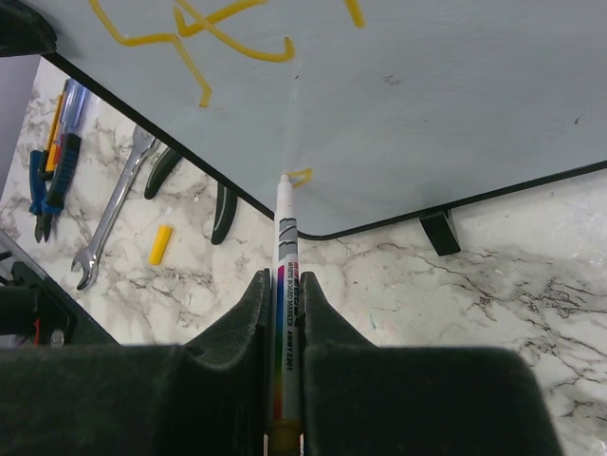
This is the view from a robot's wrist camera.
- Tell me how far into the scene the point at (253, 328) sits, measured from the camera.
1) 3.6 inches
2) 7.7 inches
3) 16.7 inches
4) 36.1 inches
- 1
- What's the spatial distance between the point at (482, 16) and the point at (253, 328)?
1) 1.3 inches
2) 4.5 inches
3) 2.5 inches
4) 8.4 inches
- 2
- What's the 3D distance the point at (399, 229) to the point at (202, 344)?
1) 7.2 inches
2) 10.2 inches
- 1
